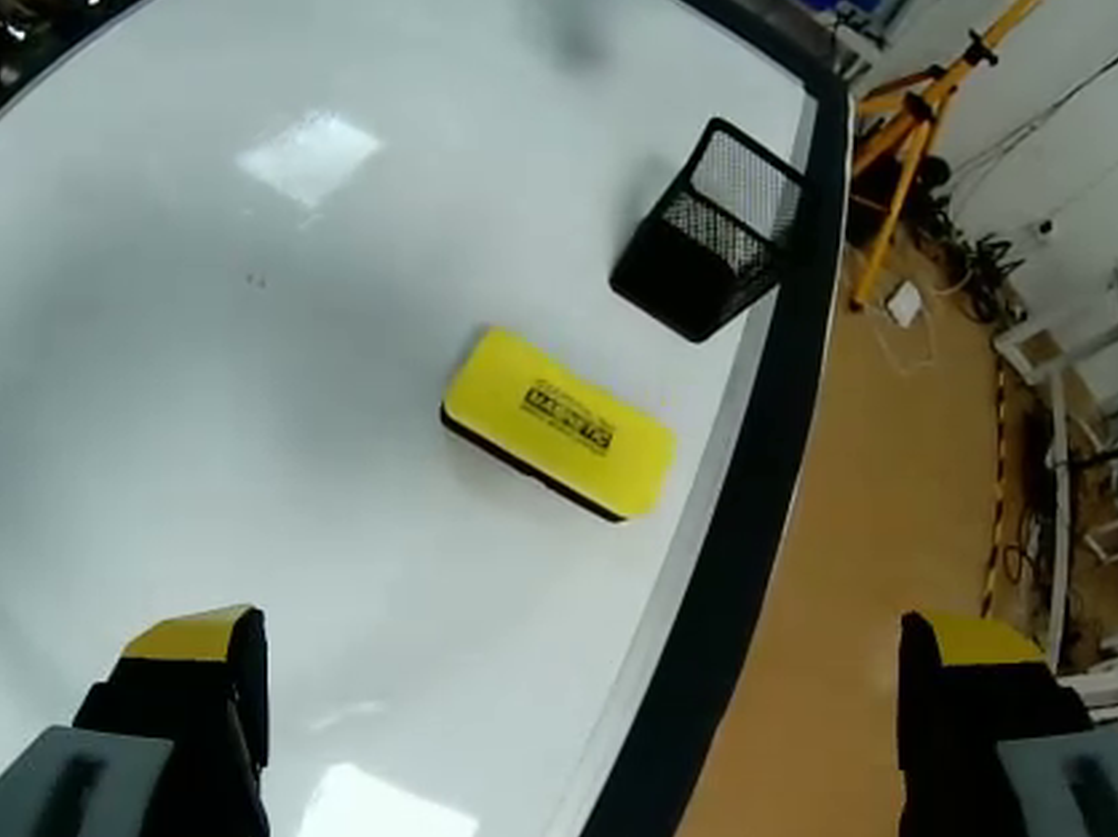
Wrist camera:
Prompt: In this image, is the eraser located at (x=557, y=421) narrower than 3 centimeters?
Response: Nope

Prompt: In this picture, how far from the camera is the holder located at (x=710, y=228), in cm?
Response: 26.8

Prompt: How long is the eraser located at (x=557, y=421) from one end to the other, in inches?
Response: 4.5

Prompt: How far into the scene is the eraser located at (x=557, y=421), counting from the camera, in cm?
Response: 26.4

